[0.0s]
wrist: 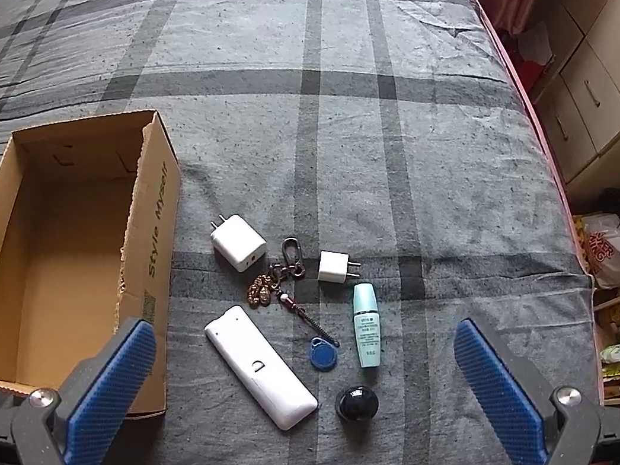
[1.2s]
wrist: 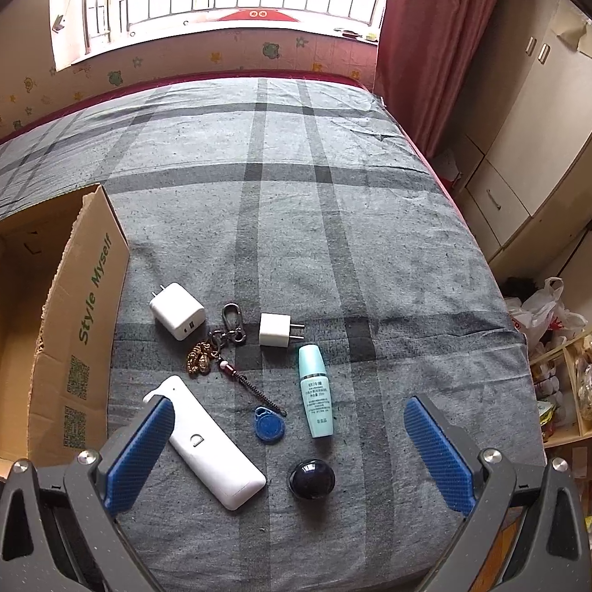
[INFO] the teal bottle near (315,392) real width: 0.026 m
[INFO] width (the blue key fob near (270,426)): 0.028 m
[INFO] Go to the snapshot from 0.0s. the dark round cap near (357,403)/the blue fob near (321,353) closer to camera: the dark round cap
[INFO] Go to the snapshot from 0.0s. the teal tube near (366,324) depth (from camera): 0.350 m
